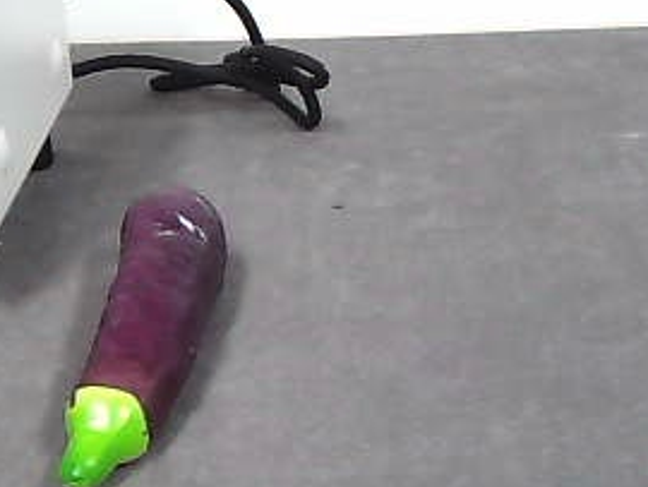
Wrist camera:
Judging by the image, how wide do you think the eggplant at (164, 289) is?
The eggplant at (164, 289): about 3.5 centimeters.
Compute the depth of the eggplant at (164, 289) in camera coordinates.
I'd estimate 38.2 centimeters.
